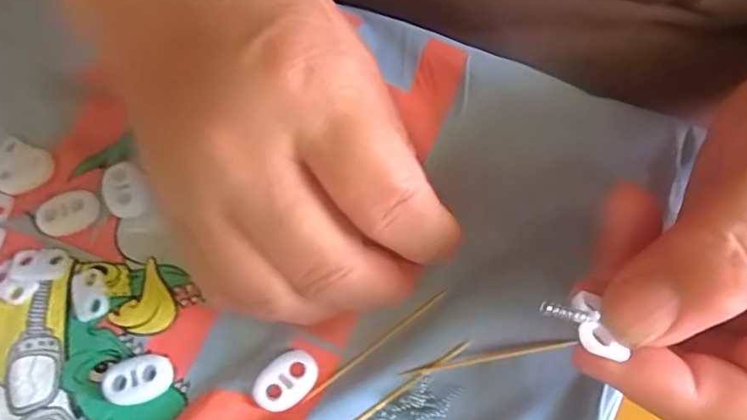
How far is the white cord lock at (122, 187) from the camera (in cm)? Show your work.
Opposite edges: (125, 161), (125, 220)
Physical span ≈ 2.2 cm
Span in pixels = 220 - 161 = 59 px
Focal length ≈ 580 px
Distance from the camera = focal length * physical span / span in pixels = 580 * 2.2 / 59 = 21.6 cm
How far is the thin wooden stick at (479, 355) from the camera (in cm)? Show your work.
Opposite edges: (404, 371), (574, 340)
Physical span ≈ 5.8 cm
Span in pixels = sqrt((574 - 404)^2 + (371 - 340)^2) = 173 px
Distance from the camera = focal length * physical span / span in pixels = 580 * 5.8 / 173 = 19.4 cm
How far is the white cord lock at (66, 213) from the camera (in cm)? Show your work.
Opposite edges: (35, 224), (99, 203)
Physical span ≈ 2.5 cm
Span in pixels = sqrt((99 - 35)^2 + (224 - 203)^2) = 67 px
Distance from the camera = focal length * physical span / span in pixels = 580 * 2.5 / 67 = 21.6 cm
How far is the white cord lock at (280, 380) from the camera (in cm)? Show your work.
Opposite edges: (259, 407), (312, 356)
Physical span ≈ 2.4 cm
Span in pixels = sqrt((312 - 259)^2 + (407 - 356)^2) = 74 px
Distance from the camera = focal length * physical span / span in pixels = 580 * 2.4 / 74 = 18.8 cm
